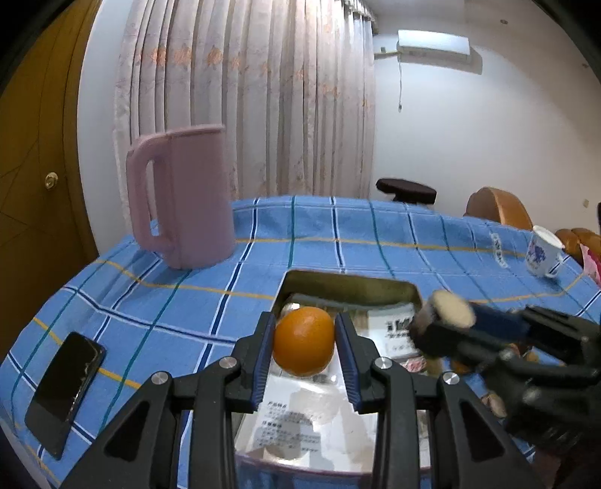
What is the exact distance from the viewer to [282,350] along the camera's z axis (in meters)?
0.111

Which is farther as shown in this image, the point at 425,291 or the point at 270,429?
the point at 425,291

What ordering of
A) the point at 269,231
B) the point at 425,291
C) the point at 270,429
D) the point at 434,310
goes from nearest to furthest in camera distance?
the point at 434,310 < the point at 270,429 < the point at 425,291 < the point at 269,231

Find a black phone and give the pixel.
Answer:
[63,387]

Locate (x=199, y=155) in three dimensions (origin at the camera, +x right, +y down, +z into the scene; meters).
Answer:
(-0.142, -0.143, 0.272)

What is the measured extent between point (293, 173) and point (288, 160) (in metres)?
0.089

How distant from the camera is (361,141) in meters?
2.079

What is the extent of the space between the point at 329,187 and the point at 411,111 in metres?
1.435

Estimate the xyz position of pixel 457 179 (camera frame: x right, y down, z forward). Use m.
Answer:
(1.717, -0.884, 2.025)

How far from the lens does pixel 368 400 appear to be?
64 millimetres

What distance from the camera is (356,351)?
3.39 inches

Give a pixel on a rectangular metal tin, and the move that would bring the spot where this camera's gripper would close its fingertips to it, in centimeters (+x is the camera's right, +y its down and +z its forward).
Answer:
(349, 280), offset (5.2, -1.1, 12.3)

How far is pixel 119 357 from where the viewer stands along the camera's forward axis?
0.170m

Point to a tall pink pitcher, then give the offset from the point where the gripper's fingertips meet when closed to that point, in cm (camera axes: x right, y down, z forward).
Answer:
(180, 199), offset (-17.1, -11.9, 15.4)

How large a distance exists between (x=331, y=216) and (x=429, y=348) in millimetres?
353

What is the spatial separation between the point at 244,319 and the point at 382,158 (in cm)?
267.3

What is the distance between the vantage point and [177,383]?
0.223 feet

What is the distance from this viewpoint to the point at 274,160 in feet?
4.206

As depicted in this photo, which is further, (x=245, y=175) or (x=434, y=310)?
(x=245, y=175)

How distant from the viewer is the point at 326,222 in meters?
0.429
